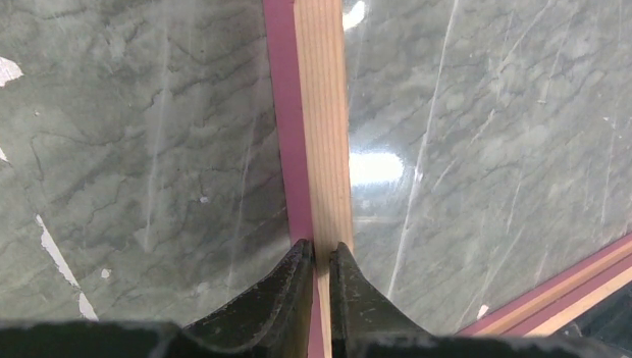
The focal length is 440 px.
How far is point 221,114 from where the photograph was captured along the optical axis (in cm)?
13.7

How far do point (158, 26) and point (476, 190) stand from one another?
156 mm

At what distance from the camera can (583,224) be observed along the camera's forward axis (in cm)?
27.7

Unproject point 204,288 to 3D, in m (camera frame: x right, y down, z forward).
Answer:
(-0.038, 0.038, 0.153)

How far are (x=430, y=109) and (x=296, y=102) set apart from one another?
71 mm

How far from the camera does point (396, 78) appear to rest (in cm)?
16.4

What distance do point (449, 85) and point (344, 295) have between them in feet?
0.381

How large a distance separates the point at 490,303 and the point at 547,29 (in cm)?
15.2

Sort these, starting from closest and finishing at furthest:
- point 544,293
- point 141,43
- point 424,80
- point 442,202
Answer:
point 141,43 < point 424,80 < point 442,202 < point 544,293

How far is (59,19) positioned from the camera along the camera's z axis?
0.110 metres

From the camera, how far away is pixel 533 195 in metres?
0.236

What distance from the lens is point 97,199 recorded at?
0.416ft

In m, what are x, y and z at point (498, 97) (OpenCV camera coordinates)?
(0.083, -0.037, 0.196)

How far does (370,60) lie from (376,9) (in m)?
0.017

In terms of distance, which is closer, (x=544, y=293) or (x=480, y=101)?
(x=480, y=101)

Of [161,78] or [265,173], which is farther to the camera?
[265,173]

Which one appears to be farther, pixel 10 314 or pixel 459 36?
pixel 459 36

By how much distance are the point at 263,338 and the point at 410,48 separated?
4.96 inches

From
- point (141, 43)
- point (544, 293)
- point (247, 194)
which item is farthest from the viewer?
point (544, 293)

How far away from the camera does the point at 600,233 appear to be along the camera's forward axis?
294 millimetres

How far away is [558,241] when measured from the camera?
267mm

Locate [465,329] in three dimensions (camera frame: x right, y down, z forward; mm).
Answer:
(86, 87, 246)

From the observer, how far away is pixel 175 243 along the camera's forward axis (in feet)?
0.468
